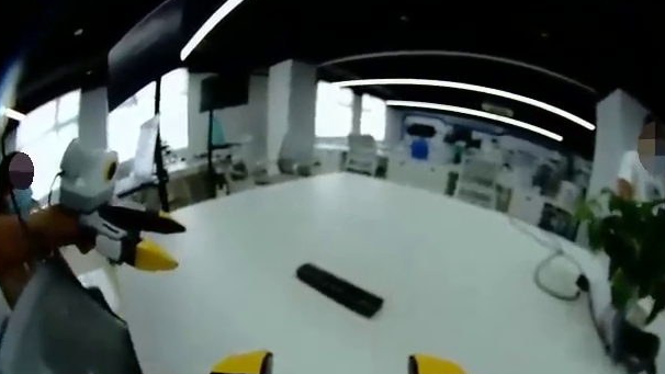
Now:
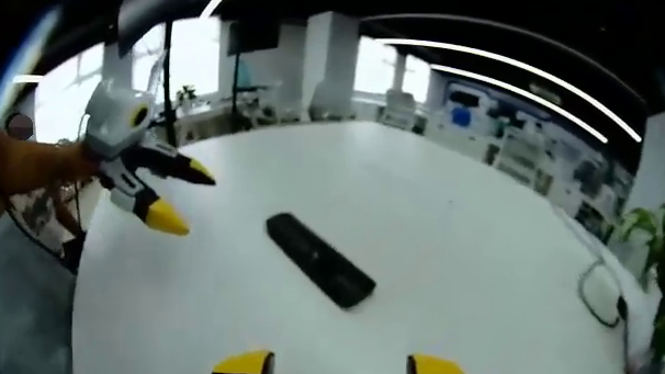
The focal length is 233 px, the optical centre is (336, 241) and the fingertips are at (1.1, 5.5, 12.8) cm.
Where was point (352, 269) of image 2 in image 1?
[356, 289]
